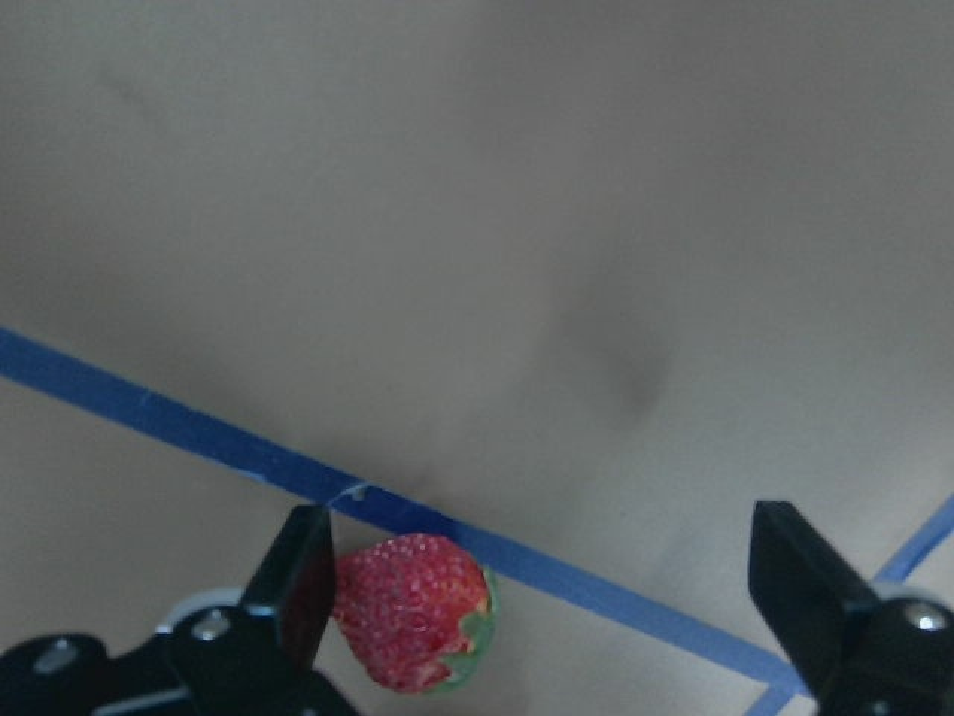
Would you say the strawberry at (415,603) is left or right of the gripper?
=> Left
